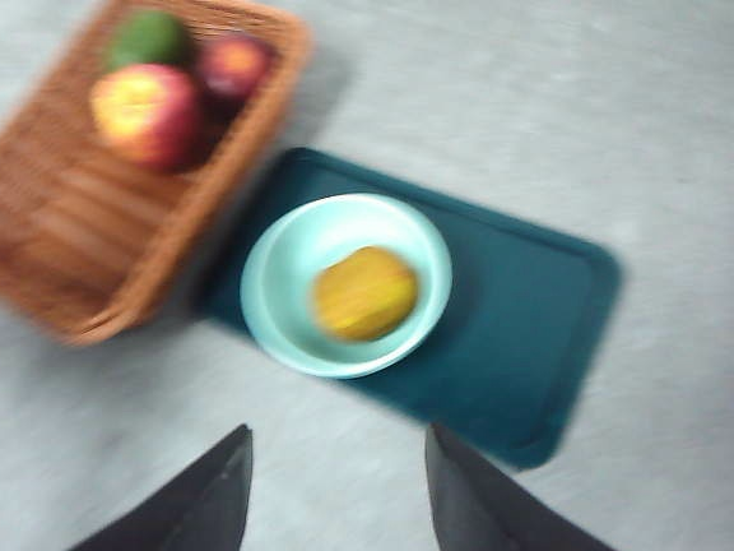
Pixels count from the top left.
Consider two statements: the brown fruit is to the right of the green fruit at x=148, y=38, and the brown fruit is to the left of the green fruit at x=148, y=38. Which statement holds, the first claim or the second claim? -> the first claim
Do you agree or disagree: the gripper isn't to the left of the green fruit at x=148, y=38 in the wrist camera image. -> agree
